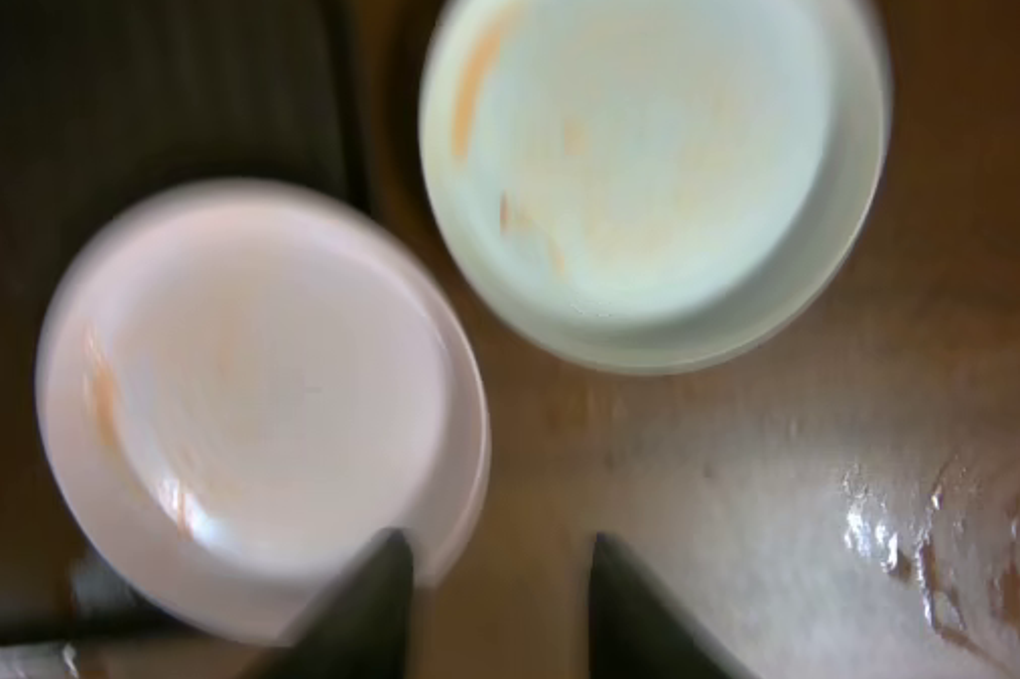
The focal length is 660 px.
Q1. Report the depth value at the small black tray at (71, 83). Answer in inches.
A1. The camera is separated from the small black tray at (71, 83) by 10.8 in.

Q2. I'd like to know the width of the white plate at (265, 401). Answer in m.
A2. The real-world width of the white plate at (265, 401) is close to 0.189 m.

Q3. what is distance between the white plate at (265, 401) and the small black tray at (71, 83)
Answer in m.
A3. The direct distance between the white plate at (265, 401) and the small black tray at (71, 83) works out to 0.158 m.

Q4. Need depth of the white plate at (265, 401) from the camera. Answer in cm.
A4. The distance between the lens and the white plate at (265, 401) is 29.3 cm.

